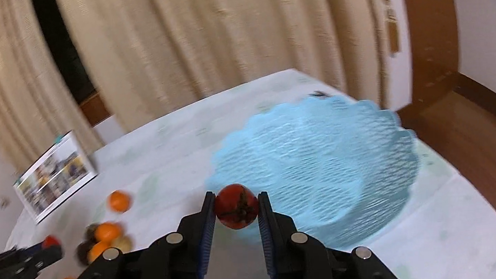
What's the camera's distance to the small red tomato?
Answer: Maybe 110 mm.
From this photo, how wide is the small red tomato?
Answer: Probably around 24 mm.
